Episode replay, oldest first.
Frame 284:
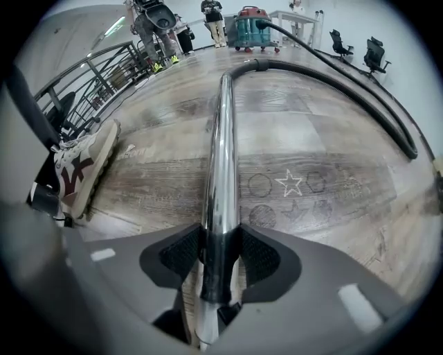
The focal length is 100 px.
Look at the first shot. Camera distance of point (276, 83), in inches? 6.4
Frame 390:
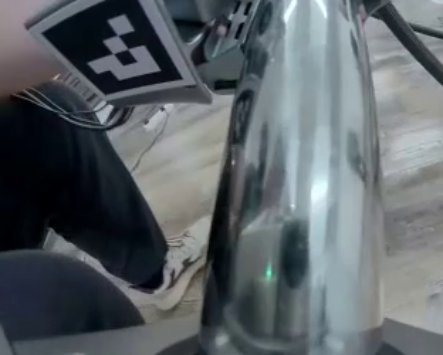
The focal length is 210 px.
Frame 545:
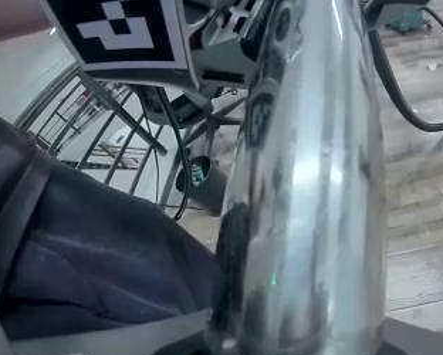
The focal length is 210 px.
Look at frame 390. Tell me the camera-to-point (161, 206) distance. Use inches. 31.8
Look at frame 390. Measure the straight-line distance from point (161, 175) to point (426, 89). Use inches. 41.6
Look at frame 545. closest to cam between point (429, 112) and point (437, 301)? point (437, 301)
